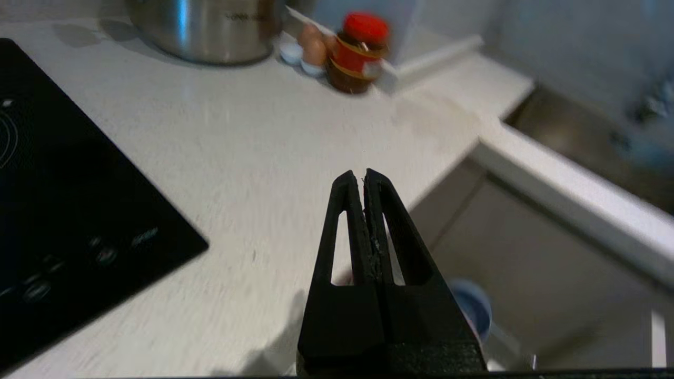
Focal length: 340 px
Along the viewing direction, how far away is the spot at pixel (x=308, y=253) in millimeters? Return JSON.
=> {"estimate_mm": 329}
